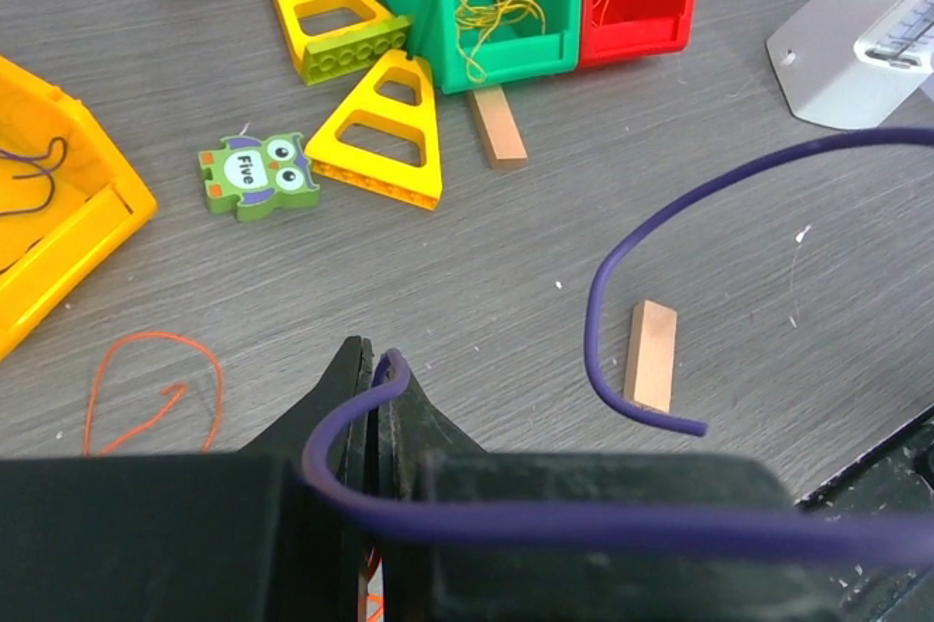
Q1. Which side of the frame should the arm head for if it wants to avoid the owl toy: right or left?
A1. right

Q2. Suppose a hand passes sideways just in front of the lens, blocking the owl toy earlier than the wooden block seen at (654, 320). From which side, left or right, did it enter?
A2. left

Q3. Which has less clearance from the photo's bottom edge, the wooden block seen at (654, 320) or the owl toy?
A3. the wooden block

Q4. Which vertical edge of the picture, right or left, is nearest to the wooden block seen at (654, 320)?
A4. right

